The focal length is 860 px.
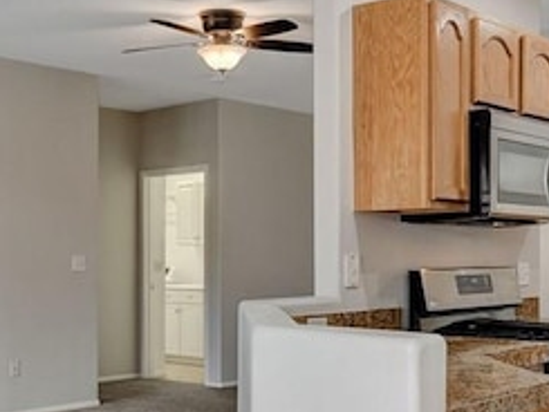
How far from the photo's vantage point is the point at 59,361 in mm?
6609

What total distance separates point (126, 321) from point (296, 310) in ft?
18.9

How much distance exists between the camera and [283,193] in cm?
854

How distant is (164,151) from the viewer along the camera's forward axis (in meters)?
8.37

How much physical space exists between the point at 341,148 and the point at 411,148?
270 millimetres

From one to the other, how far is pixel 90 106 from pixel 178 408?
8.24 feet

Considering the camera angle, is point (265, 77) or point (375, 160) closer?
point (375, 160)

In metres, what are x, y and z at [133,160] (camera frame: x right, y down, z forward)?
(-1.41, -0.45, 8.58)

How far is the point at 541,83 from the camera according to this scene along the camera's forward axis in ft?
11.8

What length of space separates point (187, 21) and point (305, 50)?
2.61 feet

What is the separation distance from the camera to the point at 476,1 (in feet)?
12.7

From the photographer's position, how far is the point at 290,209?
28.2 ft

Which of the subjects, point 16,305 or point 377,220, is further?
point 16,305

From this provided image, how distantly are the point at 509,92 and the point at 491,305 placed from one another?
95 cm

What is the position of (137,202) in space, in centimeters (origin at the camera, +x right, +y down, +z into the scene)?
(-136, -3, 853)

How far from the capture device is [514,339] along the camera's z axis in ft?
10.2

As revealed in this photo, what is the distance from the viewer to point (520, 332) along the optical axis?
3.26 metres

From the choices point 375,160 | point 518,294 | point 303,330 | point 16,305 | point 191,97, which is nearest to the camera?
point 303,330

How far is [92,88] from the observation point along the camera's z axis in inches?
274

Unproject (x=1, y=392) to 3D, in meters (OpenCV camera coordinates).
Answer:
(-2.01, 1.38, 6.20)

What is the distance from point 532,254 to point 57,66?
4.01 metres

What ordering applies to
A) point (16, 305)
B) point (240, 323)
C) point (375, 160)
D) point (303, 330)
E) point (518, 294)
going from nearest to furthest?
point (303, 330) < point (240, 323) < point (375, 160) < point (518, 294) < point (16, 305)

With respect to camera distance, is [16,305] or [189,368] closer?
[16,305]
